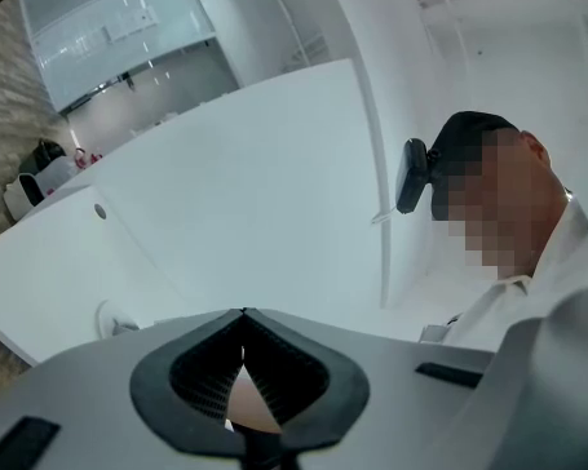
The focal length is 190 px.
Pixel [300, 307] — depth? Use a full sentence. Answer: Pixel [300, 307] has a depth from the camera of 1419 mm.
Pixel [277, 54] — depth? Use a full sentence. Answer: Pixel [277, 54] has a depth from the camera of 2141 mm.
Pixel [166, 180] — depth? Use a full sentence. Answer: Pixel [166, 180] has a depth from the camera of 645 mm.
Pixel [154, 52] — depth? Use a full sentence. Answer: Pixel [154, 52] has a depth from the camera of 1565 mm.
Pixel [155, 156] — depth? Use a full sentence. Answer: Pixel [155, 156] has a depth from the camera of 588 mm.
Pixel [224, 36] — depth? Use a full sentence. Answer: Pixel [224, 36] has a depth from the camera of 1819 mm.
